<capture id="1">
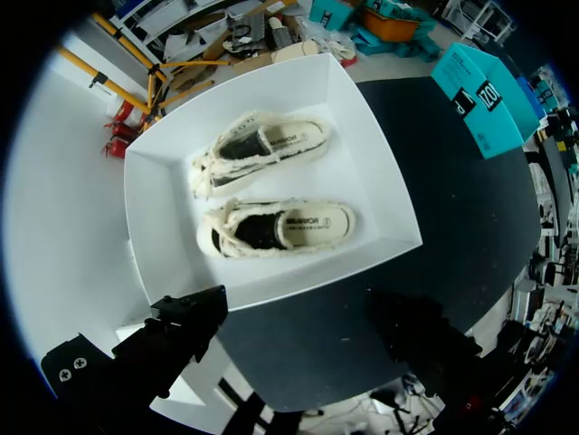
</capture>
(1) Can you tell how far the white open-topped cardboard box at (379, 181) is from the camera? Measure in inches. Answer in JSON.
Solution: {"value_in": 9.6}
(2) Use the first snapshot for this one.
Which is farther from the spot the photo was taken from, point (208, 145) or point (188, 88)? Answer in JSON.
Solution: {"value": "point (188, 88)"}
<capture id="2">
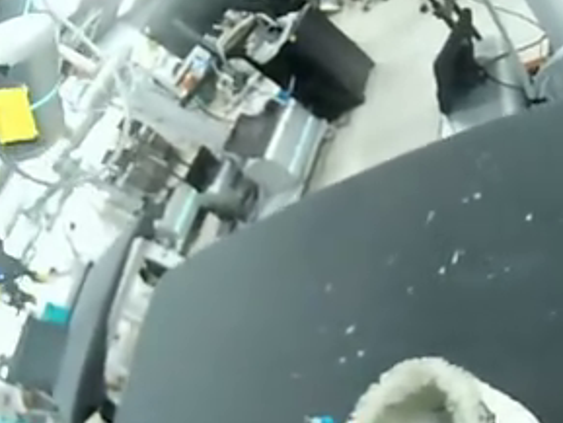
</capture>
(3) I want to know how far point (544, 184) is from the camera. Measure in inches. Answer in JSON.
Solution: {"value_in": 7.0}
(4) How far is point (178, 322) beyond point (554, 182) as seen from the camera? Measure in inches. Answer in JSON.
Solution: {"value_in": 12.2}
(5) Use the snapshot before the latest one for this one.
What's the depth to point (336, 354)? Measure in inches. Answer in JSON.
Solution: {"value_in": 12.6}
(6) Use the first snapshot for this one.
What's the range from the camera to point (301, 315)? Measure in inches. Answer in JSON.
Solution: {"value_in": 13.0}
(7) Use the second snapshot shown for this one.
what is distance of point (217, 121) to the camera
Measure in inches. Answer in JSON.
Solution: {"value_in": 86.4}
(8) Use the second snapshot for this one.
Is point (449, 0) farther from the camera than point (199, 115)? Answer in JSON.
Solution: {"value": false}
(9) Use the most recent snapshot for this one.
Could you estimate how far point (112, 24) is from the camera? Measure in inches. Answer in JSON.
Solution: {"value_in": 200.6}
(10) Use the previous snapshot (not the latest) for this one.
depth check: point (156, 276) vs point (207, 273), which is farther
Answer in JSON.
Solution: {"value": "point (207, 273)"}
